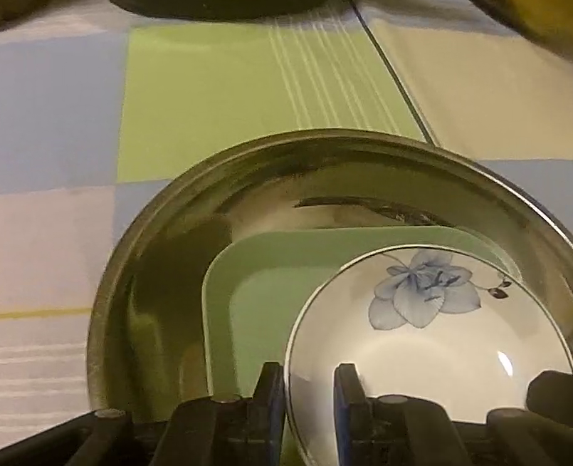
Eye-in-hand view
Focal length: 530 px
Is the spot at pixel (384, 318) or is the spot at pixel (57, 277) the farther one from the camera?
The spot at pixel (57, 277).
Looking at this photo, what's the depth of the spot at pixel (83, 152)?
Around 26.6 cm.
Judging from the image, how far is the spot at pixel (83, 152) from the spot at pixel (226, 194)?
Around 9.8 cm.
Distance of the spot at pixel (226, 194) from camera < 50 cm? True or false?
True.
